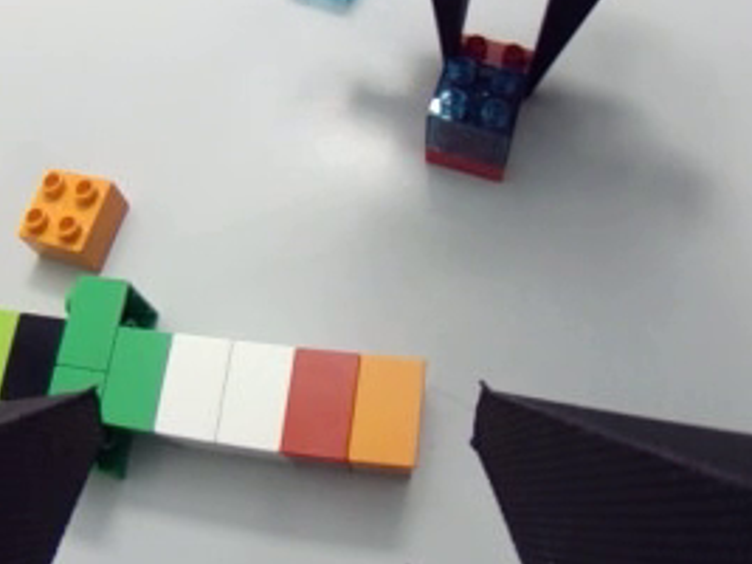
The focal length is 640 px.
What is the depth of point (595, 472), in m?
0.074
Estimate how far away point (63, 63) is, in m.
0.299
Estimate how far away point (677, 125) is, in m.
0.232
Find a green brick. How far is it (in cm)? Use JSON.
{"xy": [139, 348], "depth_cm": 19.2}
